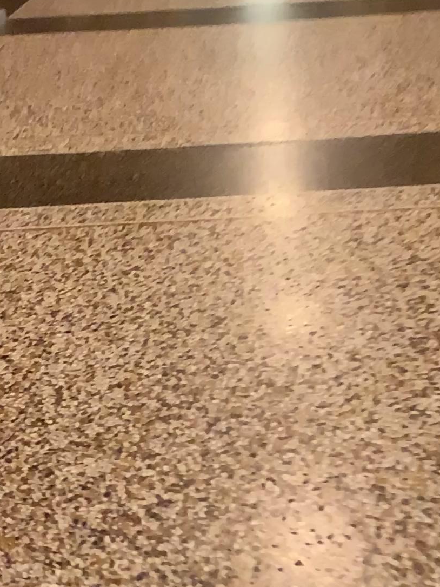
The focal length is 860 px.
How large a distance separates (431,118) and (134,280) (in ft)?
5.48

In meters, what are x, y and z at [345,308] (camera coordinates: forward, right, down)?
(2.33, 0.34, 0.04)

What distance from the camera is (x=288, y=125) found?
360 cm

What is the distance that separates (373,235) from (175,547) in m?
1.33

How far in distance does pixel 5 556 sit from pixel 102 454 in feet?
1.02

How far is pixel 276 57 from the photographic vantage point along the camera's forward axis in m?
4.47

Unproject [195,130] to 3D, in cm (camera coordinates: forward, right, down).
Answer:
(365, -11, -70)

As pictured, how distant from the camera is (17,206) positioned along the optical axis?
3.11 m

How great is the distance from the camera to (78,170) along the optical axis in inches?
132

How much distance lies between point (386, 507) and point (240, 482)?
0.99 ft

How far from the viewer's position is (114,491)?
1.83 metres

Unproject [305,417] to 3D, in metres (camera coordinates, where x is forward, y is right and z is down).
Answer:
(1.97, 0.19, 0.28)

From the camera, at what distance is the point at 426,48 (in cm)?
439

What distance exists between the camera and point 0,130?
3.84 metres

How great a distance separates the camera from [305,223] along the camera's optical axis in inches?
110

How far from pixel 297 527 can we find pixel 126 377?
645mm

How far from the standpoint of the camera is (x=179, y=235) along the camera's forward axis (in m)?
2.79
